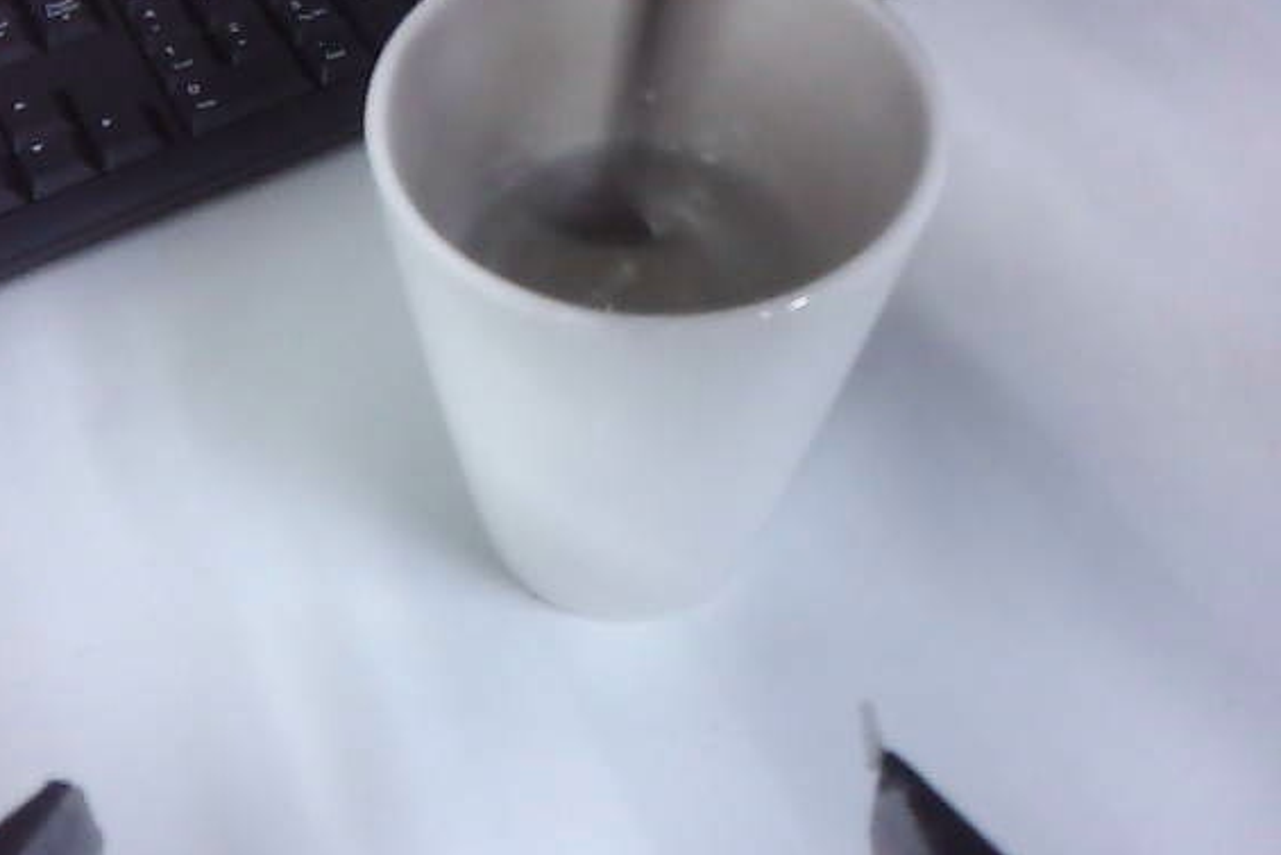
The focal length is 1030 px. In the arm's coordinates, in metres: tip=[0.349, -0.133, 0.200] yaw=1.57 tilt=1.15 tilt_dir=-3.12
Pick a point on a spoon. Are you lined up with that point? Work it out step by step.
Spoon: pixel (651, 57)
Where the gripper would land if lowered straight down: below the picture
Error right in the picture ≈ 0.019 m
Error up in the picture ≈ 0.123 m
Picture right, in the arm's axes = (cos(yaw), sin(yaw)) = (cos(1.57), sin(1.57)) = (0.001, 1.000)
Picture up, in the arm's axes = (-sin(yaw), cos(yaw)) = (-1.000, 0.001)
Move = error right × picture right + error up × picture up = 0.019 × (0.001, 1.000) + 0.123 × (-1.000, 0.001) = (-0.123, 0.019) m
New position = tip + move = (0.349, -0.133) + (-0.123, 0.019) = (0.226, -0.114) m
Distance to move = √((-0.123)² + 0.019²) = 0.124 m
Lined up (within 0.02 m)? 0.124 ≥ 0.02, so no
